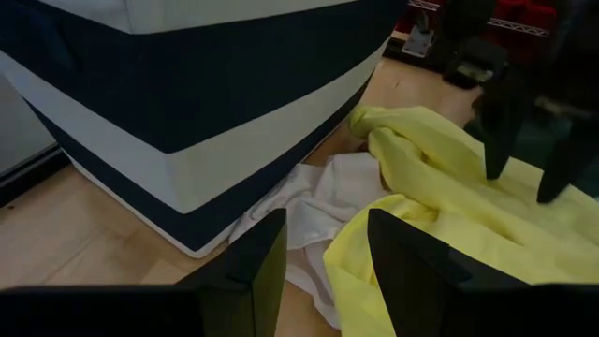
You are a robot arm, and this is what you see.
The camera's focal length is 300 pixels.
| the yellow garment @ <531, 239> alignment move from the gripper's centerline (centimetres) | 17.8 right, then 8.1 down |
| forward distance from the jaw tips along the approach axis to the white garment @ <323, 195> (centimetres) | 19.8 |
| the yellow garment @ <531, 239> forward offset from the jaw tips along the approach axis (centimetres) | 11.7 |
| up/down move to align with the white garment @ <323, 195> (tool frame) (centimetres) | 7.8 down |
